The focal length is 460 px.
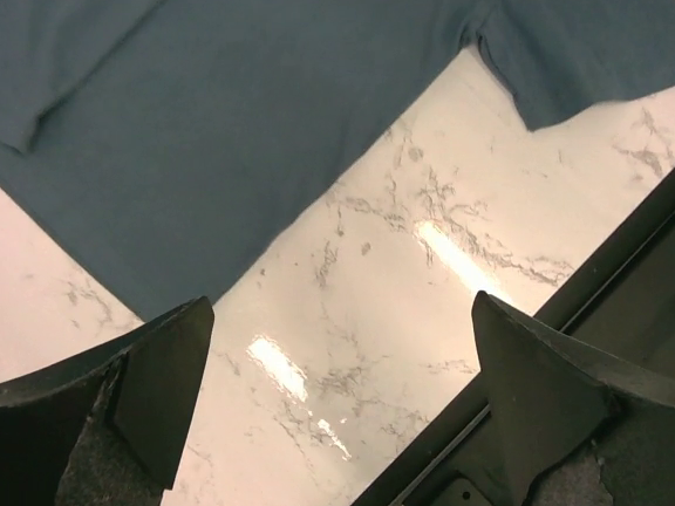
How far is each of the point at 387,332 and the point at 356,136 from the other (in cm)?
16.7

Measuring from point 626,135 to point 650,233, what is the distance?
3.57 inches

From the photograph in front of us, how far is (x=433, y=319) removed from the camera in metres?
0.383

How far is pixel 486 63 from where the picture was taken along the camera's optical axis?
0.404 metres

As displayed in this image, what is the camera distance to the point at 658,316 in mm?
385

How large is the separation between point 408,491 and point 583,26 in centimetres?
43.7

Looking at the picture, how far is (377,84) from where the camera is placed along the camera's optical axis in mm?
398

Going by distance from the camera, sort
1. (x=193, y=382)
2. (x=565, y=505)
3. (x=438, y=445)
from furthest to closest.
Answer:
(x=438, y=445) > (x=193, y=382) > (x=565, y=505)

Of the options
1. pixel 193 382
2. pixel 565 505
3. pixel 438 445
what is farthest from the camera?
pixel 438 445

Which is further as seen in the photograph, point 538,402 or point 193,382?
point 193,382

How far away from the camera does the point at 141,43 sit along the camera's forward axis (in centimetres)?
39.5

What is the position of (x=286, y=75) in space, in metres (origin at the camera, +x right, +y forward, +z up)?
(-0.044, 0.397, 0.154)

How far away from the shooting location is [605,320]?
38.5 centimetres

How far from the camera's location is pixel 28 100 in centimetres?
38.7

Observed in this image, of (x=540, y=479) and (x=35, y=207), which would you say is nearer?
(x=540, y=479)

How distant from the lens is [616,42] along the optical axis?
411 millimetres

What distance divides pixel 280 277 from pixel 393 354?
4.43 inches

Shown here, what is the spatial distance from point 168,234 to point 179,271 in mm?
32

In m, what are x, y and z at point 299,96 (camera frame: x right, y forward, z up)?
(-0.033, 0.395, 0.135)

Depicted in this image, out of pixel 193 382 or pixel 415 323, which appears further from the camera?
pixel 415 323

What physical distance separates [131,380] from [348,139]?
324mm

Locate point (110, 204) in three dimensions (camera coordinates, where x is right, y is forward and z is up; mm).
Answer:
(-188, 382, 40)

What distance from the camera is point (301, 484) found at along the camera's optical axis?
367 mm
